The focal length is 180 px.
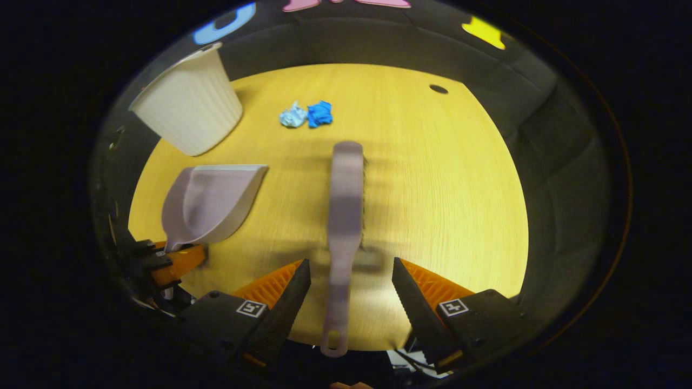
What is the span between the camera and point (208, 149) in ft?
0.826

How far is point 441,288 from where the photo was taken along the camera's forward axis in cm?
8.9

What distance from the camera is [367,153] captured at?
23.7cm

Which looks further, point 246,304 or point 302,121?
point 302,121

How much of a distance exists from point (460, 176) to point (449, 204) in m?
0.061

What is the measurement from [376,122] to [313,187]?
164mm

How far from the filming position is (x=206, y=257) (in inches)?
7.07

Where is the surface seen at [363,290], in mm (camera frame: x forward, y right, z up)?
(169, 18, -118)

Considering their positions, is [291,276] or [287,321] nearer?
[287,321]

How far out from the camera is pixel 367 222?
0.199 m

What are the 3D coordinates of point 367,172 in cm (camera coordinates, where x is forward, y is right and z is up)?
(22.5, 2.8, 3.9)

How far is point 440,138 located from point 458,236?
0.609 feet

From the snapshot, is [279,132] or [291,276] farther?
[279,132]

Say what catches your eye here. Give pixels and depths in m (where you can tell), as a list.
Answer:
- bin (186,105)
- broom (344,216): 0.167 m

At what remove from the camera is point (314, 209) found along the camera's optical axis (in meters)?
0.209

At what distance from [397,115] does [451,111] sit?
0.147m

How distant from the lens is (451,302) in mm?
66

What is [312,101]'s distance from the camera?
0.292m
